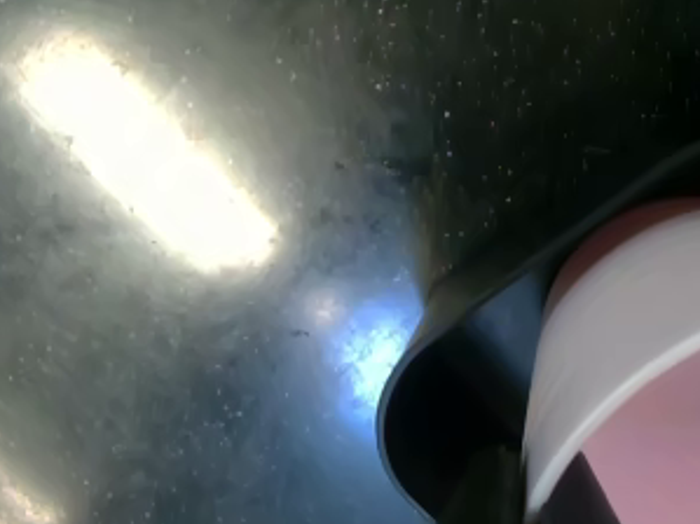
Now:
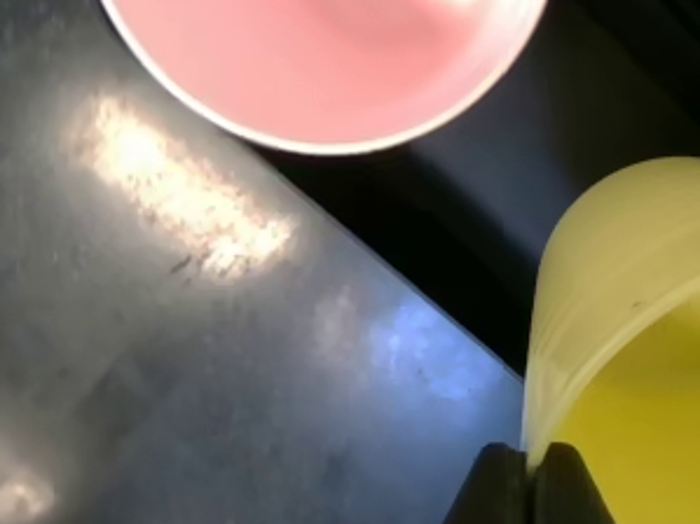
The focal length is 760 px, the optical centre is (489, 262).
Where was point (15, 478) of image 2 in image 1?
out of view
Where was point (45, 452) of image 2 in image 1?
out of view
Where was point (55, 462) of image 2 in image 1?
out of view
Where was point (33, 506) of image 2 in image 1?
out of view
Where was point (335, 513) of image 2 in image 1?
out of view
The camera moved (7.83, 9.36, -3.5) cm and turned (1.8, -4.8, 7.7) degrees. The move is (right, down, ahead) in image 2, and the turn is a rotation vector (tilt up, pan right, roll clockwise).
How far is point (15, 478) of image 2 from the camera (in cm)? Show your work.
Same point in image 1: out of view, so can't triangulate
Depth ~ 23.9 cm
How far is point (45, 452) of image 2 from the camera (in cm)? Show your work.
Same point in image 1: out of view, so can't triangulate
Depth ~ 23.7 cm
